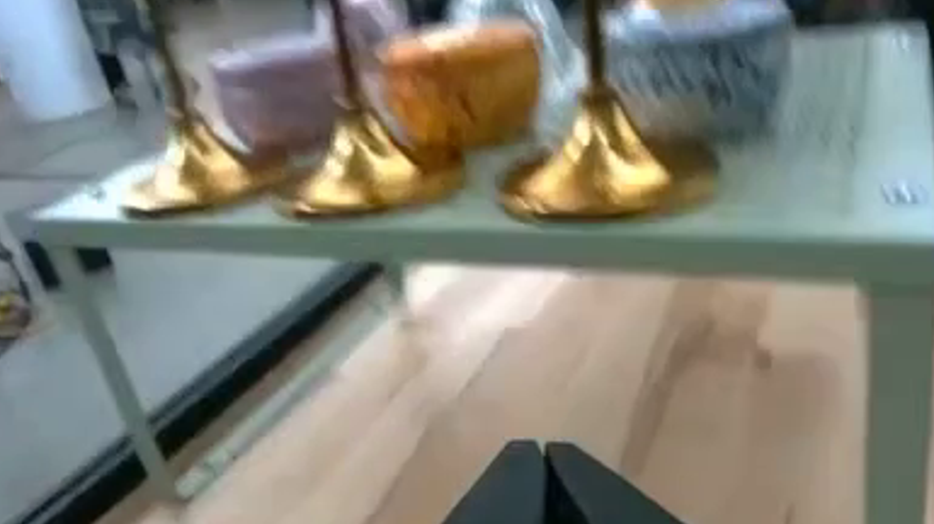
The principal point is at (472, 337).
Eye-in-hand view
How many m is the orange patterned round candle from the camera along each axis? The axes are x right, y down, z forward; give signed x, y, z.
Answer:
-0.004, -0.093, 0.278
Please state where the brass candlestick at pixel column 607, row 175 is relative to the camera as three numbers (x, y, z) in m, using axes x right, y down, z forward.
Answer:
0.037, -0.043, 0.213
